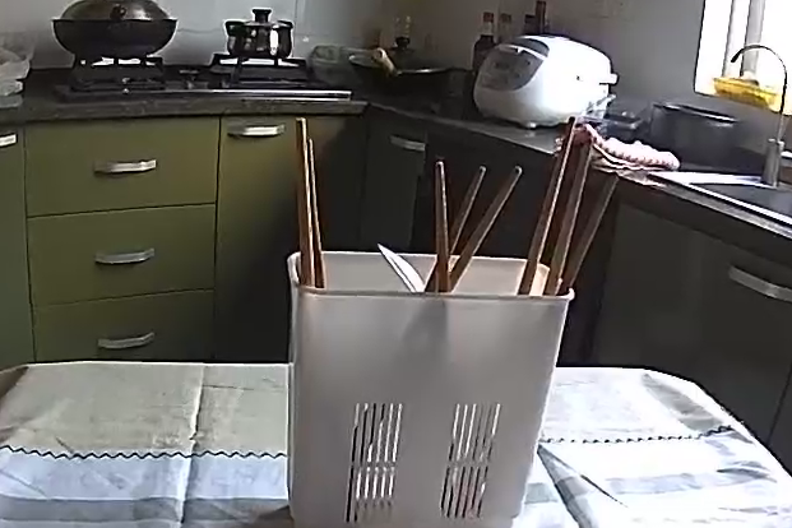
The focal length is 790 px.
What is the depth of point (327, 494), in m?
0.424
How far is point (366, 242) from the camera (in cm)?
205.5
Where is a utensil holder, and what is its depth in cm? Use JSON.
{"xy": [416, 397], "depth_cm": 40.3}
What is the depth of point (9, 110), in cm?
153.9
